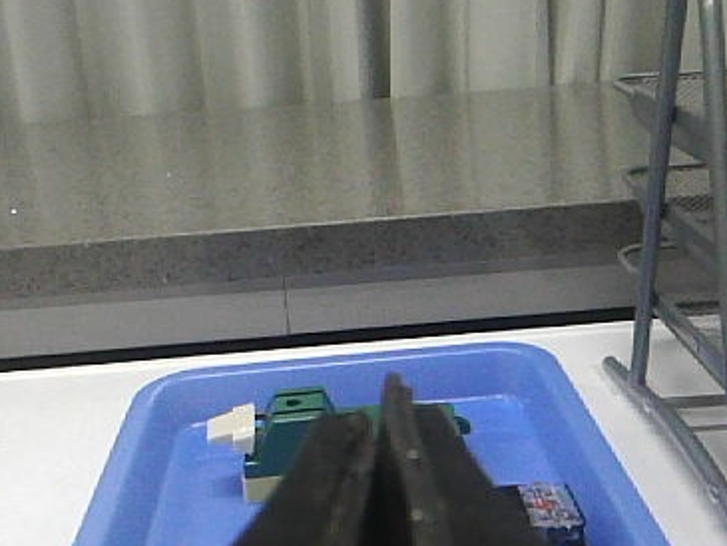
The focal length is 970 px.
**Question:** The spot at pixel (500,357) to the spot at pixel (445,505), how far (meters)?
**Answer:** Approx. 0.546 meters.

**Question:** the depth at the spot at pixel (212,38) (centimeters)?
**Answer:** Approx. 131.9 centimeters.

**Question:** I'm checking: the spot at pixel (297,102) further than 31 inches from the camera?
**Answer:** Yes.

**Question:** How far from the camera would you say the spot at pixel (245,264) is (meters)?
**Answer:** Approx. 0.721 meters.

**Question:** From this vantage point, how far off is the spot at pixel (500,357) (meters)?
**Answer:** Approx. 0.629 meters.

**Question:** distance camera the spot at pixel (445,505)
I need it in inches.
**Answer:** Approx. 3.5 inches.

